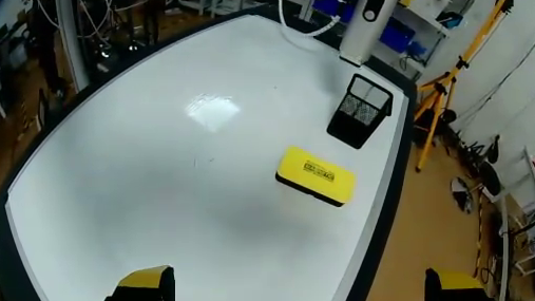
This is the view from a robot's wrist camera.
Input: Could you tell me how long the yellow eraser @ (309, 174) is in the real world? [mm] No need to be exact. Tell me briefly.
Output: 110 mm end to end.
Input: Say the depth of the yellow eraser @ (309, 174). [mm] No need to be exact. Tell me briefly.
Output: Somewhere near 305 mm.
